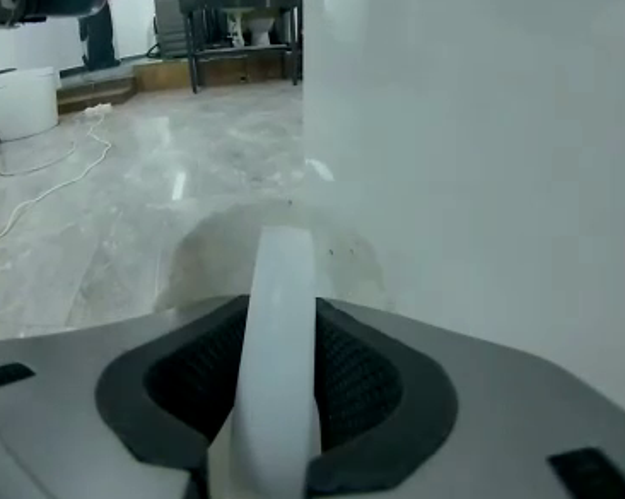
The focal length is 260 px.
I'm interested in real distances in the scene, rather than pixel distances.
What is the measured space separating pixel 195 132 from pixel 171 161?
333 millimetres

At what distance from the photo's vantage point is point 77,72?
186.0cm

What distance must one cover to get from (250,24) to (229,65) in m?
0.56

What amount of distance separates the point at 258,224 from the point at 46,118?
2.03 m

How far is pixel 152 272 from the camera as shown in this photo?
1.654 ft

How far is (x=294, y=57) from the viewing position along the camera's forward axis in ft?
6.42

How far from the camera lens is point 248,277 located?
521 millimetres

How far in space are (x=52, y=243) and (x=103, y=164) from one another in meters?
0.50

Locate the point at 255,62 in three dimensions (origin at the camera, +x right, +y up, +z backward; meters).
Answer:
(-0.568, 1.900, -2.151)

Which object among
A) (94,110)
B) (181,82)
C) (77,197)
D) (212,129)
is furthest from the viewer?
(181,82)

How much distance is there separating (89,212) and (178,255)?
0.39 m

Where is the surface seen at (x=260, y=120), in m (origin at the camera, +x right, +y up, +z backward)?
(-0.276, 0.685, -1.250)

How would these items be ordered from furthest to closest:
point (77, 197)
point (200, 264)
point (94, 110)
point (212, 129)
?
point (94, 110) > point (212, 129) > point (77, 197) > point (200, 264)

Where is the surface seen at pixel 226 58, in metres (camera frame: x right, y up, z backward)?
(-0.854, 1.879, -2.030)

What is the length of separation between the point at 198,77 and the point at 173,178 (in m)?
2.05

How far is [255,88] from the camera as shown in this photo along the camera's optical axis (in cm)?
196.8

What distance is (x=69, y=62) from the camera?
72.70 inches

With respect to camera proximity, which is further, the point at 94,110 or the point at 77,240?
the point at 94,110

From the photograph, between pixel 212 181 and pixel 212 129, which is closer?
pixel 212 181

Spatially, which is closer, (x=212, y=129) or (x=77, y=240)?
(x=77, y=240)

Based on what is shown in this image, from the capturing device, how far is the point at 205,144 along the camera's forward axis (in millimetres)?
994

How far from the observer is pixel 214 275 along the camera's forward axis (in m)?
0.52

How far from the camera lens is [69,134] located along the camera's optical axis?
1.12 m
